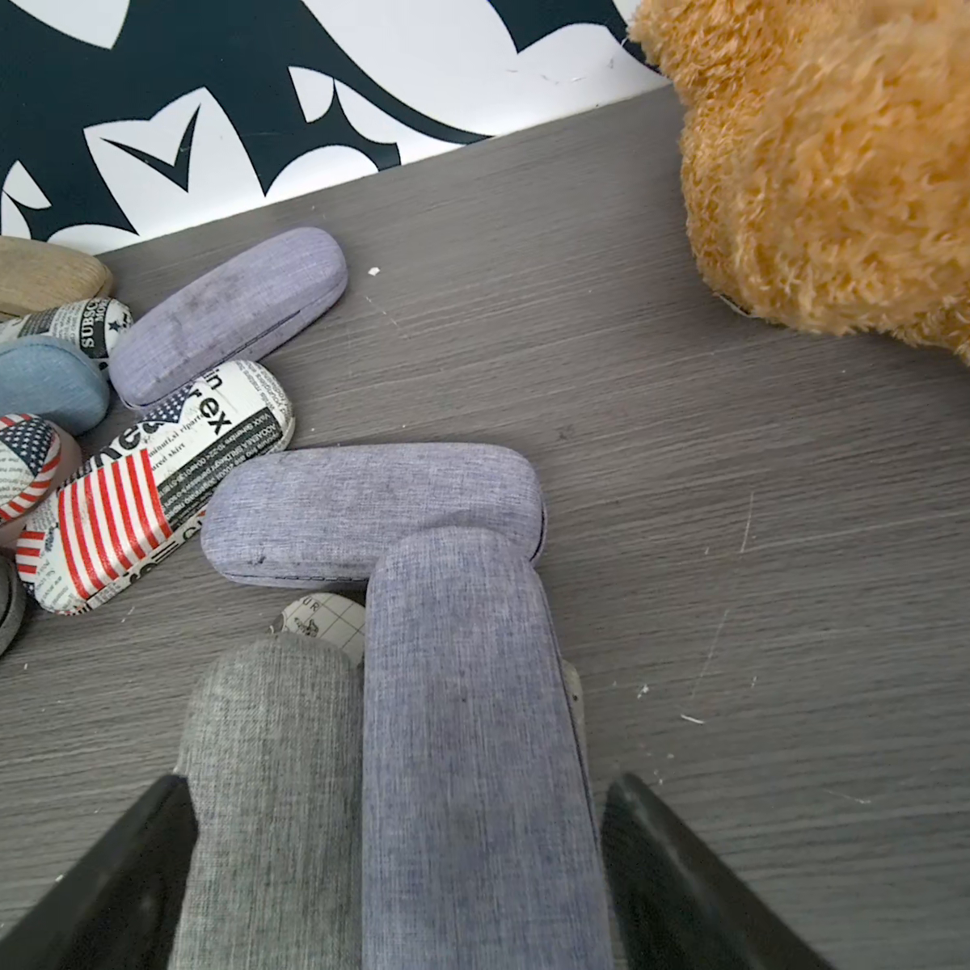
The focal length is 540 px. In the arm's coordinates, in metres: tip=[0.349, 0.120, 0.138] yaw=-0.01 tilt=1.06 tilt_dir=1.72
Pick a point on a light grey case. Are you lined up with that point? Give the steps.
Light grey case: pixel (272, 798)
Going straight down, the gripper lands at: (468, 821)
Offset right in the picture: about -0.055 m
Offset up in the picture: about 0.006 m
Picture right, in the arm's axes = (cos(yaw), sin(yaw)) = (cos(-0.01), sin(-0.01)) = (1.000, -0.010)
Picture up, in the arm's axes = (-sin(yaw), cos(yaw)) = (0.010, 1.000)
Move = offset right * picture right + offset up * picture up = -0.055 * (1.000, -0.010) + 0.006 * (0.010, 1.000) = (-0.055, 0.007) m
Target = tip + move = (0.349, 0.120) + (-0.055, 0.007) = (0.294, 0.127) m
Distance to move = sqrt((-0.055)^2 + 0.007^2) = 0.055 m
Lined up (within 0.02 m)? 0.055 >= 0.02, so no
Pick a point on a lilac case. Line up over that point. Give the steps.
Lilac case: pixel (465, 714)
Going straight down, the gripper lands at: (468, 821)
Offset right in the picture: about 0.000 m
Offset up in the picture: about 0.025 m
Picture right, in the arm's axes = (cos(yaw), sin(yaw)) = (cos(-0.01), sin(-0.01)) = (1.000, -0.010)
Picture up, in the arm's axes = (-sin(yaw), cos(yaw)) = (0.010, 1.000)
Move = offset right * picture right + offset up * picture up = 0.000 * (1.000, -0.010) + 0.025 * (0.010, 1.000) = (0.000, 0.025) m
Target = tip + move = (0.349, 0.120) + (0.000, 0.025) = (0.349, 0.145) m
Distance to move = sqrt(0.000^2 + 0.025^2) = 0.025 m
Lined up before moving (within 0.02 m)? 0.025 >= 0.02, so no
